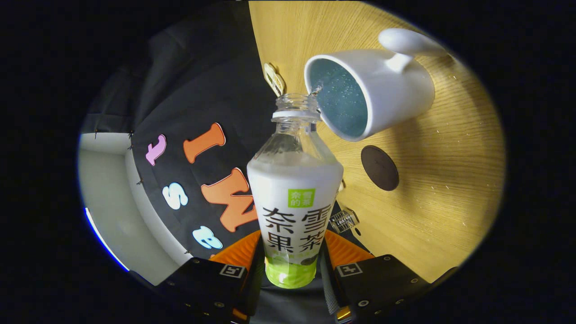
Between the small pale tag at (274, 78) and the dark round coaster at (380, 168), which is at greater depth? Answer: The small pale tag
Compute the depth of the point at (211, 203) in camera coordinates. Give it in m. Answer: 0.772 m
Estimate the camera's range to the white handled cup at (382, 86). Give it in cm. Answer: 7.3 cm
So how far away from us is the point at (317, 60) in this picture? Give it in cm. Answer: 8.4 cm
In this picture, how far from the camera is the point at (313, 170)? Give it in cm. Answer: 7.4 cm
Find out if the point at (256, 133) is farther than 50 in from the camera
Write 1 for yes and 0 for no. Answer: 0
